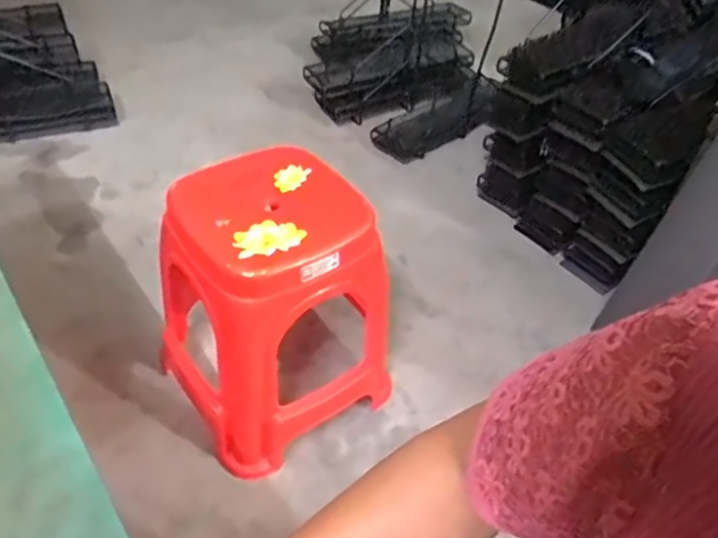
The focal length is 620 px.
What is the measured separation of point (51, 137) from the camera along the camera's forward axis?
1977 millimetres

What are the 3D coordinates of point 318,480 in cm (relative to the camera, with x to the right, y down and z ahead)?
(-7.8, 40.8, 119.3)

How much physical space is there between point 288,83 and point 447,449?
6.538ft

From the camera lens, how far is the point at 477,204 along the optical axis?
1889mm

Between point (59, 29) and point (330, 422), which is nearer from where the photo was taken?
point (330, 422)

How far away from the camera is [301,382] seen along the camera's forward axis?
1.455 metres

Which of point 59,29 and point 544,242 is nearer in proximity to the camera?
point 544,242

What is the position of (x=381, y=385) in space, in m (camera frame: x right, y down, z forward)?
(0.047, 0.238, 1.257)

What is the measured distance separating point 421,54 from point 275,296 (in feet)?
5.086

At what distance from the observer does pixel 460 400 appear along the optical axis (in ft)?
4.445

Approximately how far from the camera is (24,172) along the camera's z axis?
1810 millimetres

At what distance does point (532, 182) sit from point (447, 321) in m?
0.490

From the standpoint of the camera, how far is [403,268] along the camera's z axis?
163.0 cm

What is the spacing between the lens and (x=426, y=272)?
5.412ft

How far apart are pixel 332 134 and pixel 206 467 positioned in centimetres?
126.0

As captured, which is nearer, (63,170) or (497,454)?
(497,454)

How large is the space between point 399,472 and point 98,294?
1.310 m

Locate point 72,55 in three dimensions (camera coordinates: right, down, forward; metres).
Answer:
(-0.933, -0.698, 2.011)

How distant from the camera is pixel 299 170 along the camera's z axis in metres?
1.096

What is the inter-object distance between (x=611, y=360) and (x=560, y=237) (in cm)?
152.8

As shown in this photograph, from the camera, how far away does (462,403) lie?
135.6 centimetres

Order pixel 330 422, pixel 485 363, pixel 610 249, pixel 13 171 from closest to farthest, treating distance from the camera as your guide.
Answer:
1. pixel 330 422
2. pixel 485 363
3. pixel 610 249
4. pixel 13 171

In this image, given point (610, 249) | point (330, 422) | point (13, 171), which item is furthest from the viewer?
point (13, 171)
